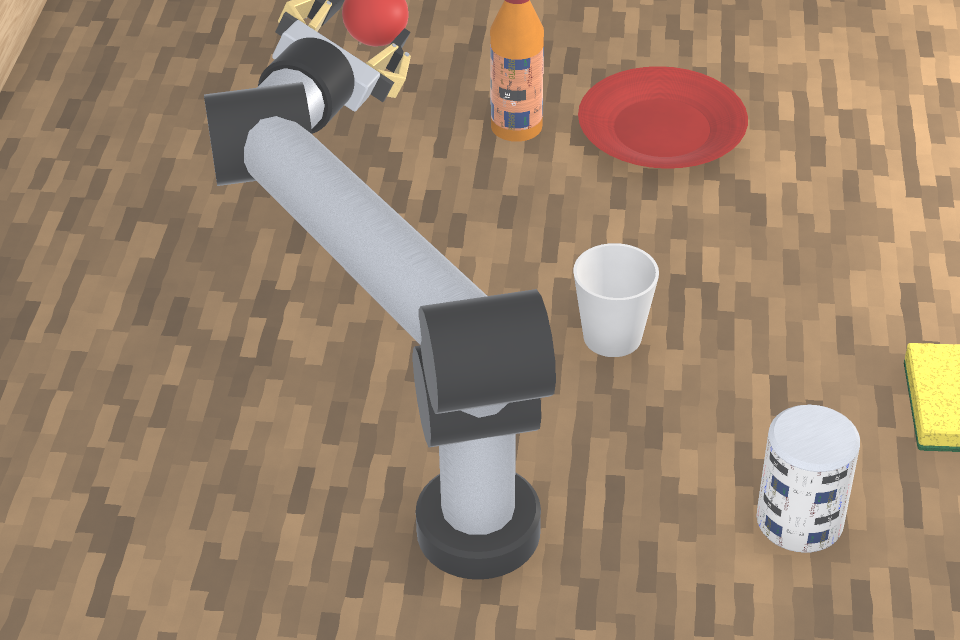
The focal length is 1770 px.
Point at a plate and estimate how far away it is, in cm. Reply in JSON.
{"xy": [663, 117], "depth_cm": 192.9}
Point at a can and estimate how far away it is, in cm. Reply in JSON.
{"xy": [807, 477], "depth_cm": 142.4}
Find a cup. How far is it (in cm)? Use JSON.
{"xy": [614, 279], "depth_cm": 167.6}
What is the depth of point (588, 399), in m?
1.626
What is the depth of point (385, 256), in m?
1.362
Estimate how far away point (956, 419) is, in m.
1.567
